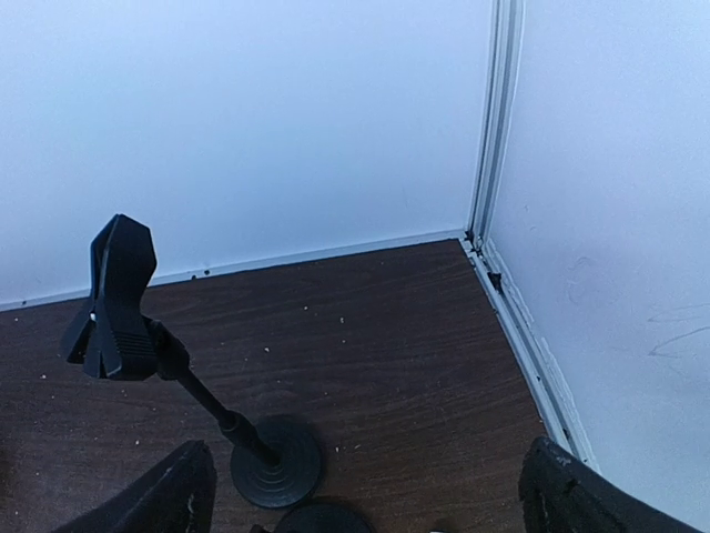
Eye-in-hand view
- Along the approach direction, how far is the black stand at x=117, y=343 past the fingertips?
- Something like 0.051 metres.
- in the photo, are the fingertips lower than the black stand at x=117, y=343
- Yes.
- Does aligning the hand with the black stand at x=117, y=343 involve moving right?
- No
